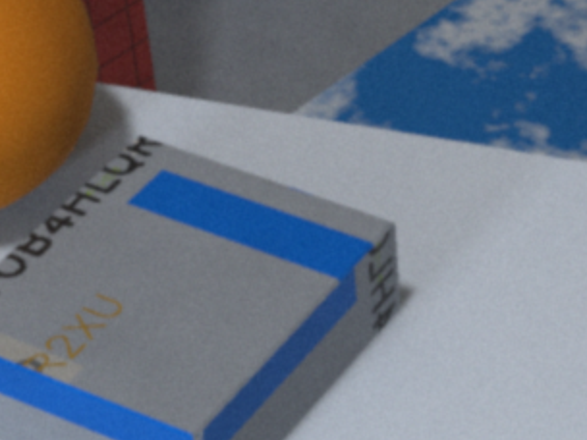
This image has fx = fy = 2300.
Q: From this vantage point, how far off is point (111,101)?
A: 66.0 centimeters.
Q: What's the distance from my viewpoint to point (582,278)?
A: 58.5 centimeters.
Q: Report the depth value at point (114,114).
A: 65.5 centimeters.
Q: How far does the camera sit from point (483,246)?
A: 59.8 centimeters.
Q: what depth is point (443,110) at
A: 110.0 centimeters.
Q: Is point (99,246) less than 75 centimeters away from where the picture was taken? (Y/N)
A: Y.
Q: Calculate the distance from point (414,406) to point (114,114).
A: 14.9 centimeters.
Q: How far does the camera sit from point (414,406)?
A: 55.3 centimeters.
